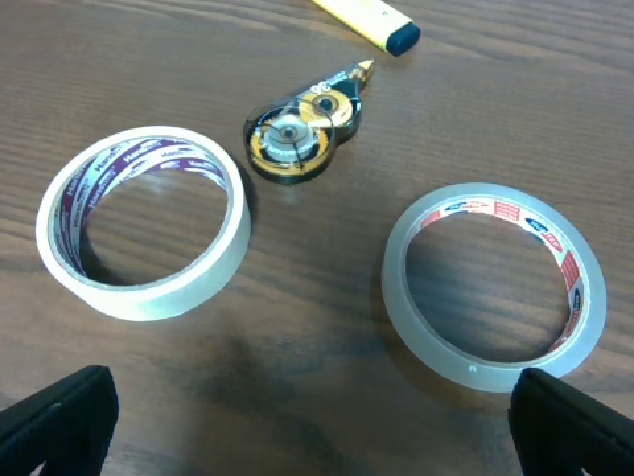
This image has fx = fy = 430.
<question>Is the red label near (494, 286) to the gripper's left or to its right?</question>
<answer>right</answer>
<question>how far do I still have to push forward to be even with the red label near (494, 286)
(in inches) Leave out the unit.</question>
<answer>3.6</answer>
